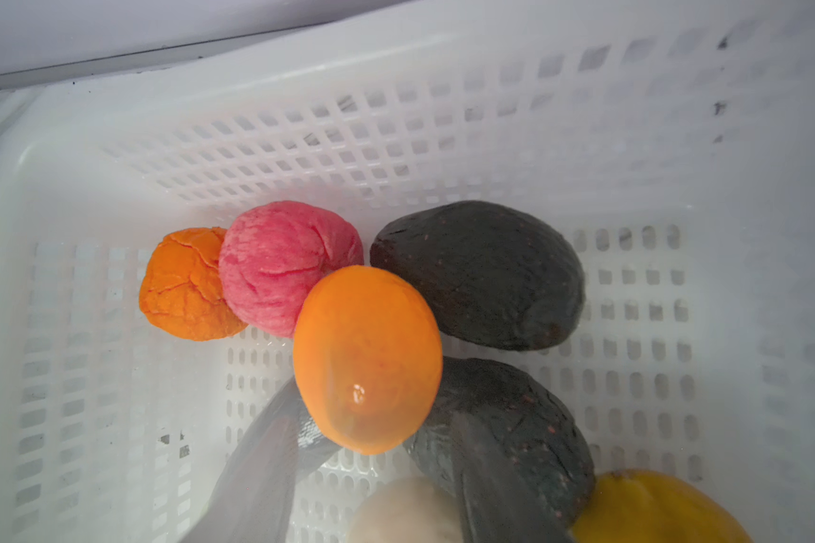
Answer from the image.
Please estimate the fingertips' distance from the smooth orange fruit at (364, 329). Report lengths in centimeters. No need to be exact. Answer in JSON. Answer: {"result_cm": 3}
